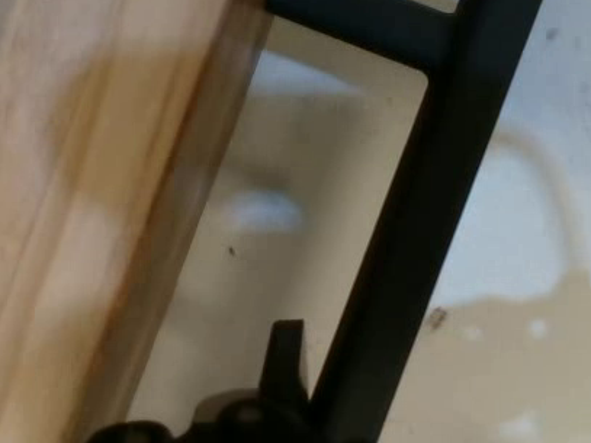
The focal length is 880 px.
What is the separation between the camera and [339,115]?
25.0 cm

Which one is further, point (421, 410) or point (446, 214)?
point (421, 410)

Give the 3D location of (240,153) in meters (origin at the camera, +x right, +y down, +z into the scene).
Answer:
(-0.016, -0.020, 0.251)

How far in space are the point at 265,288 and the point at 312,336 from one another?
2.0 cm

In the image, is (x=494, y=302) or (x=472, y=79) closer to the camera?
(x=472, y=79)

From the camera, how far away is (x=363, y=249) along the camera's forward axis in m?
0.253

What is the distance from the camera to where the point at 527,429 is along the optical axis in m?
0.257

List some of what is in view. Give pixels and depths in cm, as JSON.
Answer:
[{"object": "handle", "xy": [455, 176], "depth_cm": 19.1}]

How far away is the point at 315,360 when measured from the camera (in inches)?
10.00

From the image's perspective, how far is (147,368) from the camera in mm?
254

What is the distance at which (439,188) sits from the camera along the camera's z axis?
19.1 cm

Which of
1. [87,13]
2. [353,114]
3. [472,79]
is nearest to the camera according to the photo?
[87,13]

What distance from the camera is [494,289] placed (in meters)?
0.254

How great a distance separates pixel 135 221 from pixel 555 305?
0.156 metres

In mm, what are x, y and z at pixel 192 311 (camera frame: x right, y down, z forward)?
(-29, 26, 254)

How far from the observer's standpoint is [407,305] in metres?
0.195

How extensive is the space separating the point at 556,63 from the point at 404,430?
11.5cm

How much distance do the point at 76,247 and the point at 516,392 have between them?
0.161 metres
